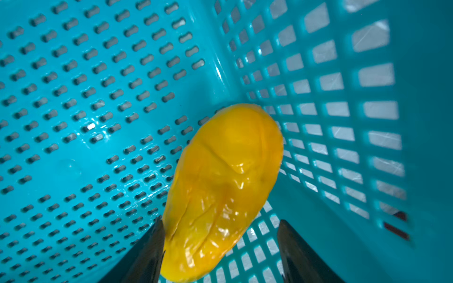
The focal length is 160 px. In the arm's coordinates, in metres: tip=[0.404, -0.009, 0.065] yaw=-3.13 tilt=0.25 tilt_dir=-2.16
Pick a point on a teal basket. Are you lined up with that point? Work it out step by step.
Teal basket: at (98, 98)
Spot straight below the gripper: (222, 228)
Error right in the picture ≈ -0.082 m
Error up in the picture ≈ 0.069 m
Picture right, in the arm's axes = (cos(yaw), sin(yaw)) = (cos(-3.13), sin(-3.13)) = (-1.000, -0.012)
Picture up, in the arm's axes = (-sin(yaw), cos(yaw)) = (0.012, -1.000)
Move = error right × picture right + error up × picture up = -0.082 × (-1.000, -0.012) + 0.069 × (0.012, -1.000) = (0.083, -0.068) m
Goal = tip + move = (0.404, -0.009) + (0.083, -0.068) = (0.487, -0.077) m
Distance to move = √(0.083² + (-0.068)²) = 0.107 m
Lined up (within 0.02 m)? 0.107 ≥ 0.02, so no
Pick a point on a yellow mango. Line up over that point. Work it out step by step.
Yellow mango: at (220, 191)
Spot straight below the gripper: (222, 228)
Error right in the picture ≈ -0.002 m
Error up in the picture ≈ 0.025 m
Picture right, in the arm's axes = (cos(yaw), sin(yaw)) = (cos(-3.13), sin(-3.13)) = (-1.000, -0.012)
Picture up, in the arm's axes = (-sin(yaw), cos(yaw)) = (0.012, -1.000)
Move = error right × picture right + error up × picture up = -0.002 × (-1.000, -0.012) + 0.025 × (0.012, -1.000) = (0.002, -0.025) m
Goal = tip + move = (0.404, -0.009) + (0.002, -0.025) = (0.406, -0.034) m
Distance to move = √(0.002² + (-0.025)²) = 0.025 m
Lined up to begin with (within 0.02 m)? 0.025 ≥ 0.02, so no
